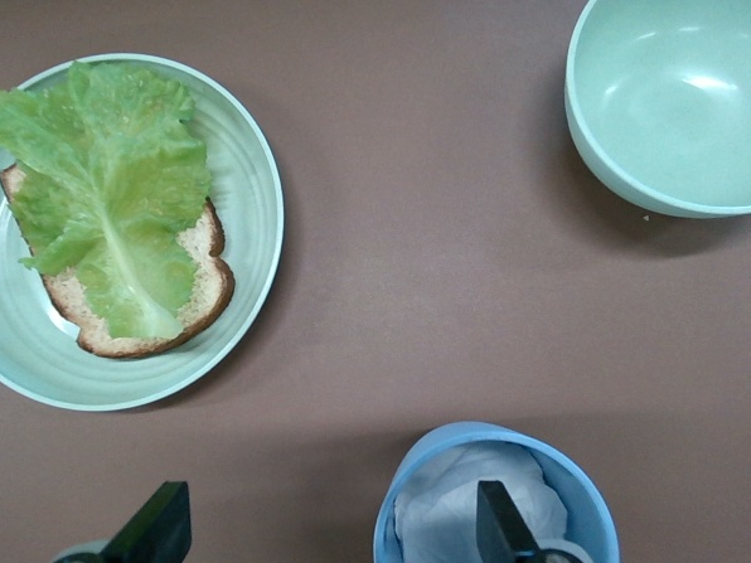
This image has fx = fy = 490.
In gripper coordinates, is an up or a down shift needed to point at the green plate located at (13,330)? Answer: up
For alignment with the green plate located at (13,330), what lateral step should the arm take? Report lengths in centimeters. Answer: left: 19 cm
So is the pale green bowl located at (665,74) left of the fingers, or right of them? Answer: right
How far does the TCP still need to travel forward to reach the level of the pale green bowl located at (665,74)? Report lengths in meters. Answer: 0.11 m
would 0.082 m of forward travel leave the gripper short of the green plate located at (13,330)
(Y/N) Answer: Y
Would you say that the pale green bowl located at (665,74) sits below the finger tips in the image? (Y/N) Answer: N
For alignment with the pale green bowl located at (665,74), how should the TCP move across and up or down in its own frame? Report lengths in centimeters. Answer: right: 17 cm and up: 18 cm
